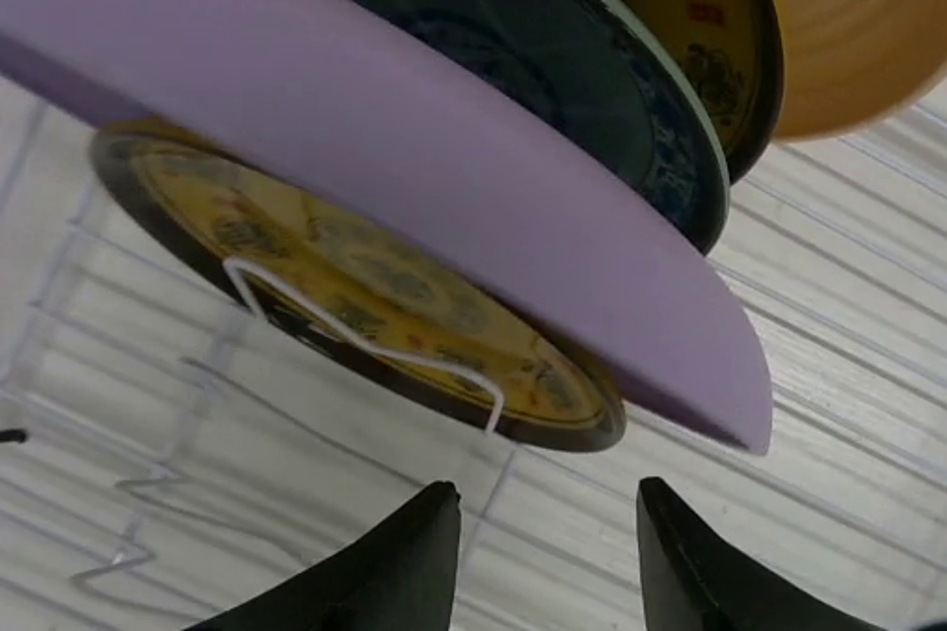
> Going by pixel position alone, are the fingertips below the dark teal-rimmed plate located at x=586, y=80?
yes
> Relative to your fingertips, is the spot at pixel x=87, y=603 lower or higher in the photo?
lower
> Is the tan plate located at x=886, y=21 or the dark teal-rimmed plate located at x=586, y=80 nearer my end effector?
dark teal-rimmed plate
